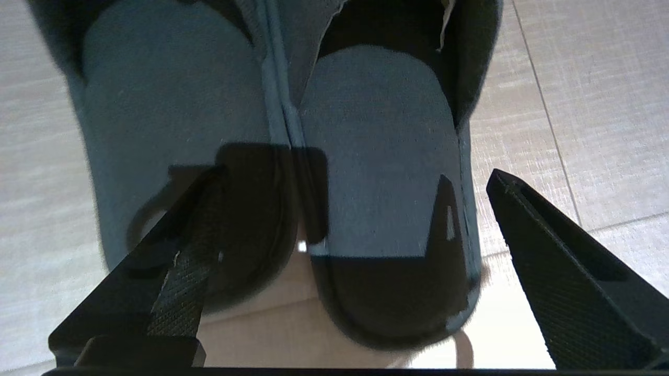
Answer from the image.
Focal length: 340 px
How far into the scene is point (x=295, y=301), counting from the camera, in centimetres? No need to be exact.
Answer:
14 cm
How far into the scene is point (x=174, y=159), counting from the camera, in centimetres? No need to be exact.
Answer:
13 cm
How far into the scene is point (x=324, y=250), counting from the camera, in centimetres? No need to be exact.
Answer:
14 cm
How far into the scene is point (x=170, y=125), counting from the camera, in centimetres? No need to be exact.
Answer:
14 cm
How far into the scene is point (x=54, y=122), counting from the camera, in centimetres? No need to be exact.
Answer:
14 cm
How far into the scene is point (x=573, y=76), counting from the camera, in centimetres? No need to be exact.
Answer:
18 cm
